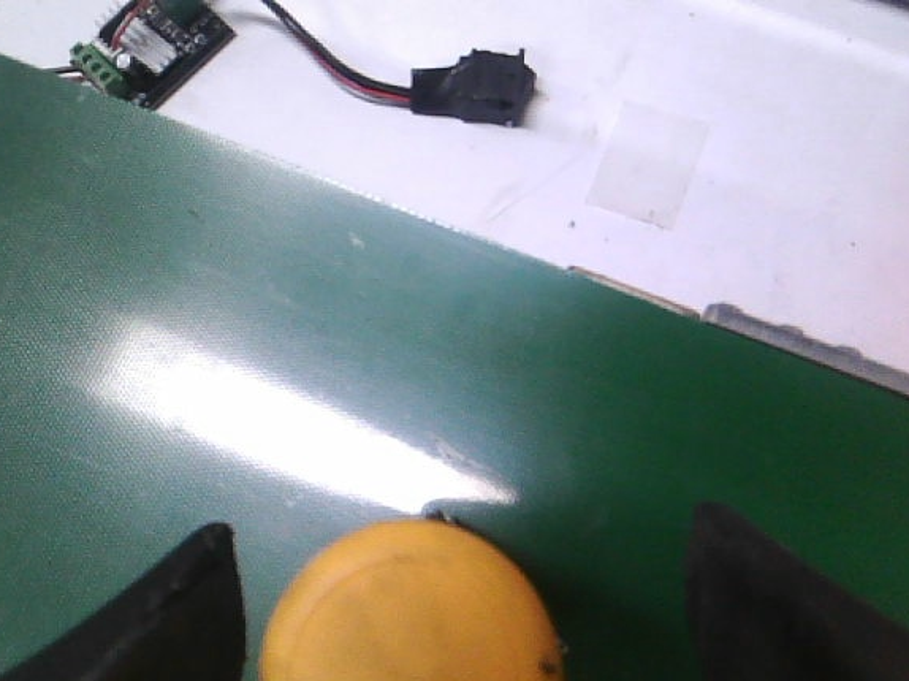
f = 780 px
How far is the small circuit board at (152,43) from my fingertips in mm? Answer in JSON. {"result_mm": 240}
Q: in the gripper's frame, how should the end effector translate to align with the yellow button in mm? Answer in JSON. Count right and up as positive. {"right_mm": -9, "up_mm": -8}
Along the viewing direction, how far away is the yellow button in mm? Answer in JSON. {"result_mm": 114}
